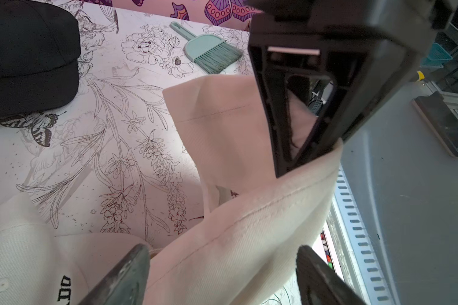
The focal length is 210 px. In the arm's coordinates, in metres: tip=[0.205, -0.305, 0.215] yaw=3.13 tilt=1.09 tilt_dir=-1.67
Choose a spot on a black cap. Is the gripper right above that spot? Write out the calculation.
Black cap: at (10, 43)
Where the gripper would land: (224, 256)
Offset right in the picture ≈ -0.317 m
Offset up in the picture ≈ 0.289 m
Picture right, in the arm's axes = (cos(yaw), sin(yaw)) = (cos(3.13), sin(3.13)) = (-1.000, 0.012)
Picture up, in the arm's axes = (-sin(yaw), cos(yaw)) = (-0.012, -1.000)
Move = offset right · picture right + offset up · picture up = -0.317 · (-1.000, 0.012) + 0.289 · (-0.012, -1.000) = (0.314, -0.293) m
New position = tip + move = (0.205, -0.305) + (0.314, -0.293) = (0.519, -0.598) m
Length of the move = √(0.314² + (-0.293)²) = 0.429 m
Lined up (within 0.02 m)? 0.429 ≥ 0.02, so no
